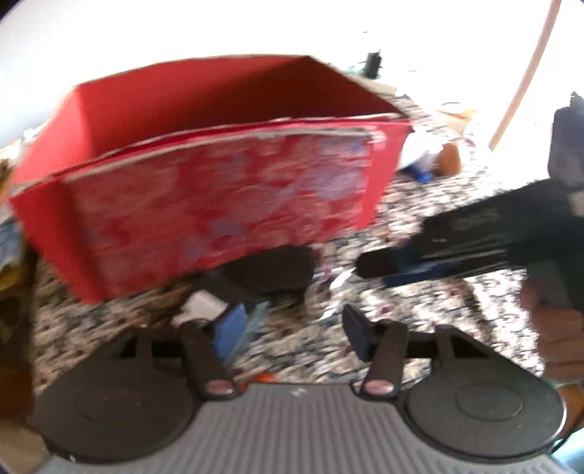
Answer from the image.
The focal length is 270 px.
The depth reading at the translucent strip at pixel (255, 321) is 7.7 in.
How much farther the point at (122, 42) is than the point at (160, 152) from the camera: 9.9 in.
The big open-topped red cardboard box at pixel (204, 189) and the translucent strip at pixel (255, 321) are 4.0 in apart.
